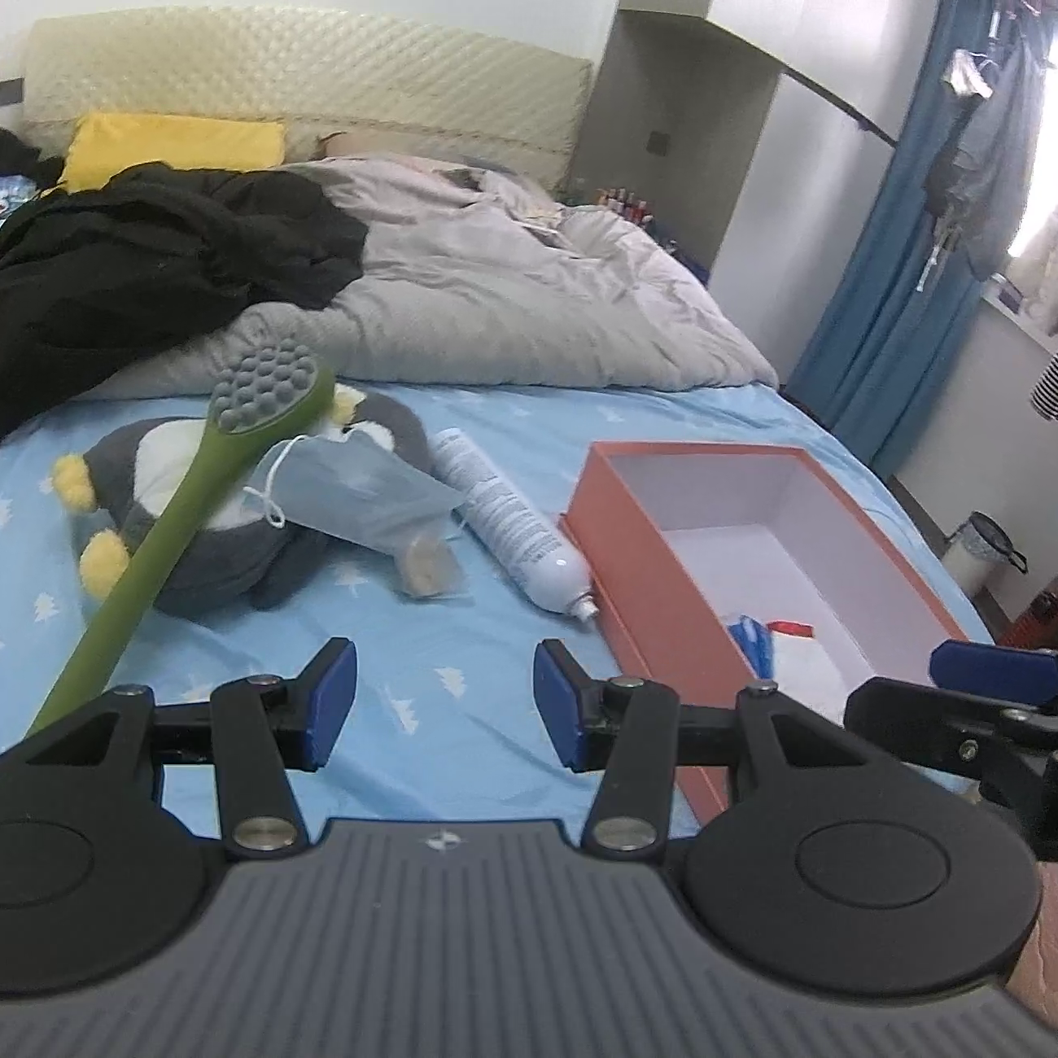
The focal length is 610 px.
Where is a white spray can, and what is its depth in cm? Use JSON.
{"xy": [504, 521], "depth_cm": 54.2}
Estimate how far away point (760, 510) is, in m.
0.669
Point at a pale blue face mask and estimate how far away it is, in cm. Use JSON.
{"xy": [358, 488], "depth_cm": 47.0}
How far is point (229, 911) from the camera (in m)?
0.046
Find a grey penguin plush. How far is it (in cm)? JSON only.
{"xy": [220, 529], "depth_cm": 41.8}
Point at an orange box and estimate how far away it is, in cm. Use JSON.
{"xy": [635, 586], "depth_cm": 47.4}
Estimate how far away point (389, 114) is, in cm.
160.0
